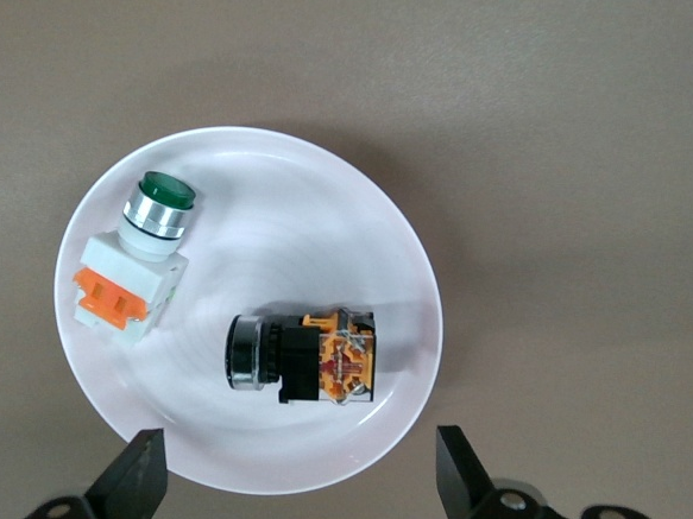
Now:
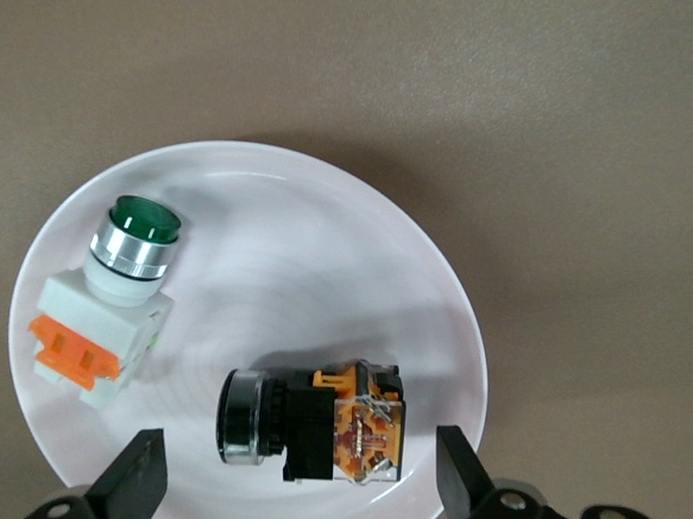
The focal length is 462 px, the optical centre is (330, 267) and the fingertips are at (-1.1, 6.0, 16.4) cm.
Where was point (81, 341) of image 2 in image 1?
[116, 289]
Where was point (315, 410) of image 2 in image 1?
[304, 343]
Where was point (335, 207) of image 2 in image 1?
[322, 182]
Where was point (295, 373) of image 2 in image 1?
[288, 317]
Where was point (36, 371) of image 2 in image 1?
[76, 317]
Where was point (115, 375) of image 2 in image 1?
[143, 318]
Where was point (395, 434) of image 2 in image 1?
[368, 361]
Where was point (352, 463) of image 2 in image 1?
[334, 387]
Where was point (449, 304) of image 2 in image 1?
[414, 262]
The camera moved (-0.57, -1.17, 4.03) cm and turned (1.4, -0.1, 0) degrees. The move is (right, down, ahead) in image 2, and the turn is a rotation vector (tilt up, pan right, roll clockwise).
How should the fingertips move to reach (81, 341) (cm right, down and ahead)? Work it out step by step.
Same point in image 1: (116, 289)
Lens distortion: small
Without the rotation = (116, 289) rotated by (-1.4, 0.1, 0) degrees = (117, 300)
Shift in y = 300 − 341 = -41 px
Pixels from centre = 300 − 267 = 33 px
Depth = (focal length × move down − pixels from centre × move ahead) / shift = (462 × (-1.17) − 33 × 4.03) / (-41) = (-540.54 − 132.99) / (-41) = -673.53 / (-41) = 16.4 cm
Right of the camera = (x − centre x) × depth / focal length = (81 − 330) × 16.4 / 462 = -8.8 cm
Down from the camera = (y − centre y) × depth / focal length = (341 − 267) × 16.4 / 462 = 2.6 cm
Offset = (right, down, depth) − fingertips = (-8.8, 2.6, 16.4) − (-1.1, 6.0, 16.4) = (-7.7, -3.4, 0.0) cm
Between the fingers? no
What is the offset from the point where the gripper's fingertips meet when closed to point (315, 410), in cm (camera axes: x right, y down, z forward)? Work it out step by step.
Same point in image 1: (304, 343)
Lens distortion: small
Without the rotation = (304, 343) rotated by (-1.4, 0.1, 0) degrees = (305, 355)
Shift in y = 355 − 410 = -55 px
Pixels from centre = 355 − 267 = 88 px
Depth = (focal length × move down − pixels from centre × move ahead) / shift = (462 × (-1.17) − 88 × 4.03) / (-55) = (-540.54 − 354.64) / (-55) = -895.18 / (-55) = 16.3 cm
Right of the camera = (x − centre x) × depth / focal length = (315 − 330) × 16.3 / 462 = -0.5 cm
Down from the camera = (y − centre y) × depth / focal length = (410 − 267) × 16.3 / 462 = 5.0 cm
Offset = (right, down, depth) − fingertips = (-0.5, 5.0, 16.3) − (-1.1, 6.0, 16.4) = (0.6, -1.0, -0.1) cm
Between the fingers? yes
